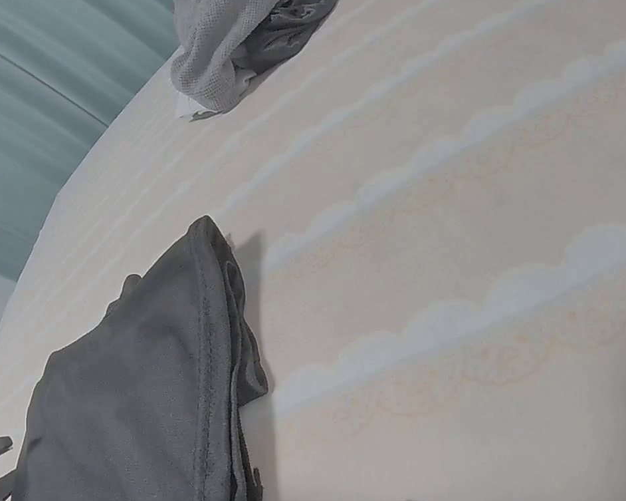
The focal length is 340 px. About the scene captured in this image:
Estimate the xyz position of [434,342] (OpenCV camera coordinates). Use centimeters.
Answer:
(4.1, 2.8, 11.1)

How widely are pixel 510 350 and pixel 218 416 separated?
0.353 ft

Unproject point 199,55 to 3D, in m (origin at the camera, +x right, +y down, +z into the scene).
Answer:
(-0.098, -0.192, 0.312)

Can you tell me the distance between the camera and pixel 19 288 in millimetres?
833

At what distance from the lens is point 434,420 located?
3.76 inches

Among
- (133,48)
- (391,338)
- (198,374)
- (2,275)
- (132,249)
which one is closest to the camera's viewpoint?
(391,338)

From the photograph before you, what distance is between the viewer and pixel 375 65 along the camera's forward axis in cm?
23.1

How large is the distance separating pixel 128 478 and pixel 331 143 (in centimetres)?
21.7

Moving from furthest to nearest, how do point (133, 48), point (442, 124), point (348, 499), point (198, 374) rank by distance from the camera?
point (133, 48)
point (442, 124)
point (198, 374)
point (348, 499)

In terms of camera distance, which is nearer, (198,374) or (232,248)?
(198,374)

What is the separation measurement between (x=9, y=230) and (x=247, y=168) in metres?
2.35

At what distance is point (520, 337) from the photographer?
0.10 m

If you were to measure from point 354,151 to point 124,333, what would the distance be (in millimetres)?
180

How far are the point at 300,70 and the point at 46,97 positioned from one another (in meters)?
1.64

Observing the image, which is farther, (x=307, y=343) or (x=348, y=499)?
(x=307, y=343)

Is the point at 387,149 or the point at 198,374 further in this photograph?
the point at 387,149

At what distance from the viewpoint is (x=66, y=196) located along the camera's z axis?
3.425 feet

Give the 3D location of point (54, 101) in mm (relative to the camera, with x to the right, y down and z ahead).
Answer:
(-1128, -775, 1310)

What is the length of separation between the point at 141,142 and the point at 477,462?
2.106ft

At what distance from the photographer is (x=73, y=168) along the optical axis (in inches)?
61.89

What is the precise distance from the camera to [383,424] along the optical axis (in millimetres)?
103

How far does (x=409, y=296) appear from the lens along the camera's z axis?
0.13m

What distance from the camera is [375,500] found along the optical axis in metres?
0.09
